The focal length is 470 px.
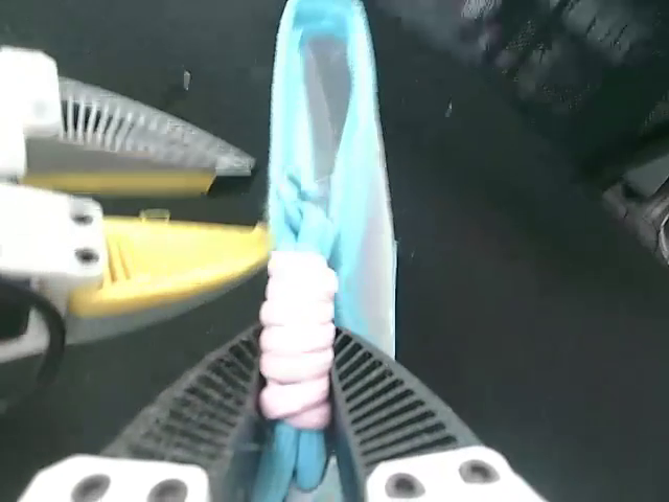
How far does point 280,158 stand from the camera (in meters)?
0.138

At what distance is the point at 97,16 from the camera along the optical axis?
1.295ft

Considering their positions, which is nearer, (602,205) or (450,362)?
(450,362)

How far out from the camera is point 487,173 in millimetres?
422

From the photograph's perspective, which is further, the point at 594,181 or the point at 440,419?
the point at 594,181

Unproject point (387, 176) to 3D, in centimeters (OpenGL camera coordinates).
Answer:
(4.9, 5.7, -39.3)

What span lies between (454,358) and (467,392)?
0.94 inches

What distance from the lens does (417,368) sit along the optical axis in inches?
12.68

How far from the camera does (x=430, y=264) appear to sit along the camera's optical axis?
1.192 feet

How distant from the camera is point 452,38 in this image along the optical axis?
1.635 ft

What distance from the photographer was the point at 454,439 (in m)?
0.083

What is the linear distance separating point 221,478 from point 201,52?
0.395 meters

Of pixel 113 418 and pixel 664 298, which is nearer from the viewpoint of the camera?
pixel 113 418

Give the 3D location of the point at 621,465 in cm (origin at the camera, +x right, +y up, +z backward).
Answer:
(20.2, -15.2, -32.6)

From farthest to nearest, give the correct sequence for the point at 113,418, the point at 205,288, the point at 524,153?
1. the point at 524,153
2. the point at 113,418
3. the point at 205,288

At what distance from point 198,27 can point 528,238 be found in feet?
1.107

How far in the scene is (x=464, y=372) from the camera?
0.329 metres

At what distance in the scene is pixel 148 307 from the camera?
0.116 meters

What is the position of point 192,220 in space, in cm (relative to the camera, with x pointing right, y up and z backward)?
(-9.4, 1.7, -32.7)

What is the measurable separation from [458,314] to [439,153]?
0.150 meters

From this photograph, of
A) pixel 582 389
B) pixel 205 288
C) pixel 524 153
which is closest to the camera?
pixel 205 288

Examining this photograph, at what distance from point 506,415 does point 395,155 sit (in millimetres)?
219

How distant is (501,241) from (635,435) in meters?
0.168
